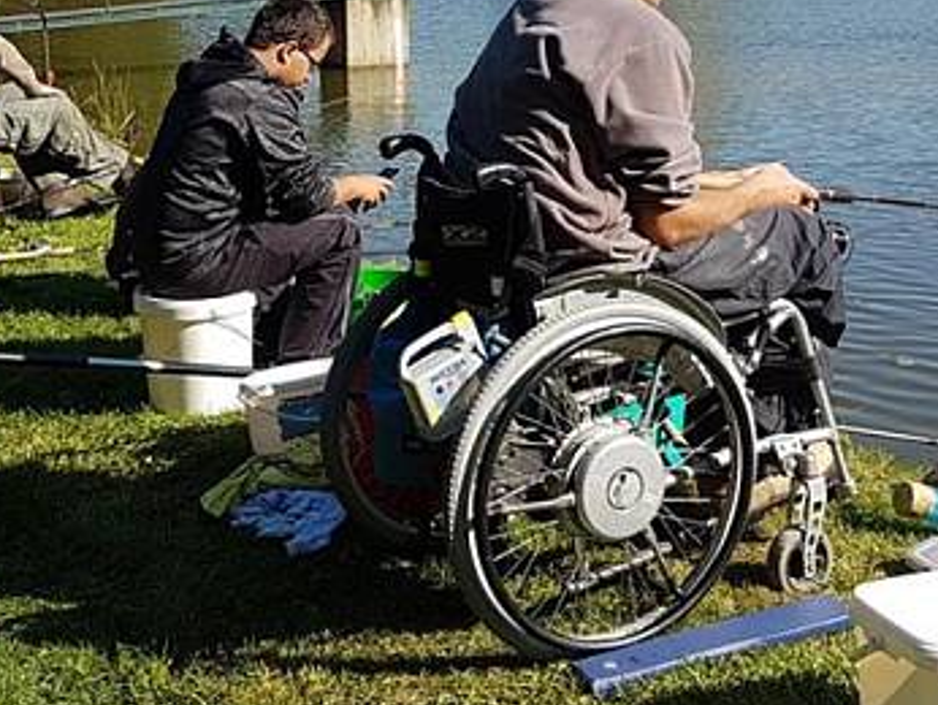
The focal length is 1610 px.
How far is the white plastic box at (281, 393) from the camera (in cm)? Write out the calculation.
Opposite edges: (279, 365), (279, 454)
Actual size ≈ 25.8 cm
Size in the image = 454 − 365 = 89 px
Distance from the camera = focal length × actual size ÷ size in the image = 1610 × 25.8 ÷ 89 = 466.7 cm
